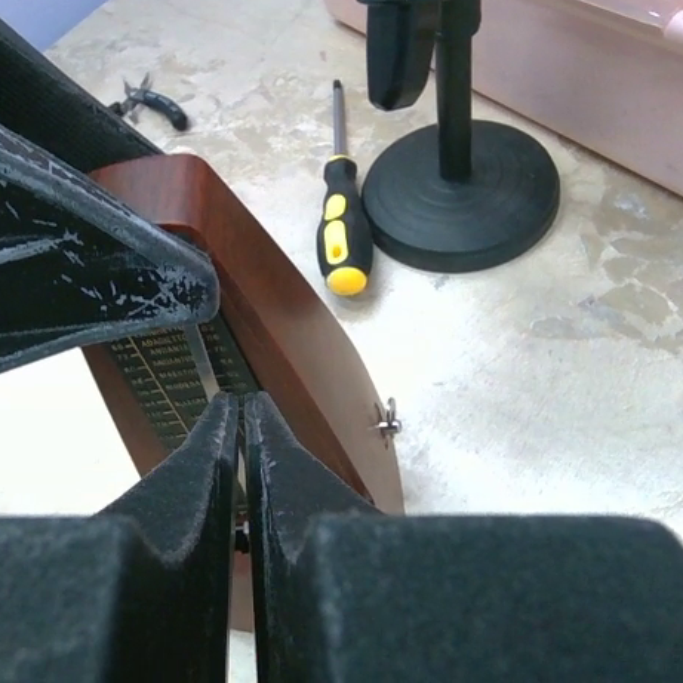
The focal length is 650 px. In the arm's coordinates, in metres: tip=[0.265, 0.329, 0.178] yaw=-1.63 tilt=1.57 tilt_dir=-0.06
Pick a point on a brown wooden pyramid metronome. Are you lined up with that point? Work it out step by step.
Brown wooden pyramid metronome: pixel (280, 350)
Where the gripper would land if lowered vertically: (355, 604)
Error right in the image ≈ 0.008 m (measured parallel to the ground, though from here the point appears left of the landing spot)
Error up in the image ≈ 0.020 m
Image right, in the arm's axes = (cos(yaw), sin(yaw)) = (cos(-1.63), sin(-1.63)) = (-0.059, -0.998)
Image up, in the arm's axes = (-sin(yaw), cos(yaw)) = (0.998, -0.059)
Move = error right × image right + error up × image up = 0.008 × (-0.059, -0.998) + 0.020 × (0.998, -0.059) = (0.019, -0.009) m
Goal = tip + move = (0.265, 0.329) + (0.019, -0.009) = (0.284, 0.320) m
Length of the move = √(0.019² + (-0.009)²) = 0.021 m
Lined up (within 0.02 m)? 0.021 ≥ 0.02, so no
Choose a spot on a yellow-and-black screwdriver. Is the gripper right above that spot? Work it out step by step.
Yellow-and-black screwdriver: pixel (347, 249)
Where the gripper would land if lowered vertically: (355, 604)
Error right in the image ≈ 0.020 m
Error up in the image ≈ 0.166 m
Image right, in the arm's axes = (cos(yaw), sin(yaw)) = (cos(-1.63), sin(-1.63)) = (-0.059, -0.998)
Image up, in the arm's axes = (-sin(yaw), cos(yaw)) = (0.998, -0.059)
Move = error right × image right + error up × image up = 0.020 × (-0.059, -0.998) + 0.166 × (0.998, -0.059) = (0.164, -0.030) m
Goal = tip + move = (0.265, 0.329) + (0.164, -0.030) = (0.429, 0.299) m
Length of the move = √(0.164² + (-0.030)²) = 0.167 m
Lined up (within 0.02 m)? 0.167 ≥ 0.02, so no
